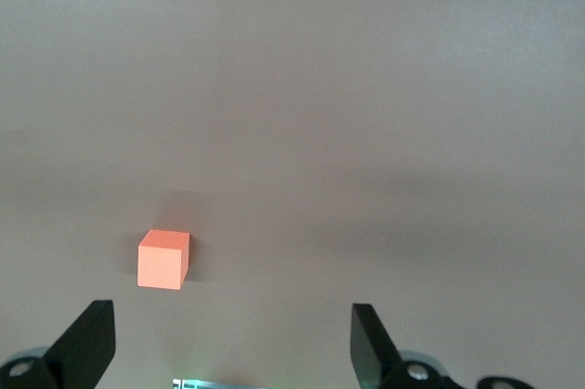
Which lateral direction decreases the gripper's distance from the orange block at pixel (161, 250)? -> left
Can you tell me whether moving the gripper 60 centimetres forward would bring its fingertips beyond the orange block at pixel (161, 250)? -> yes
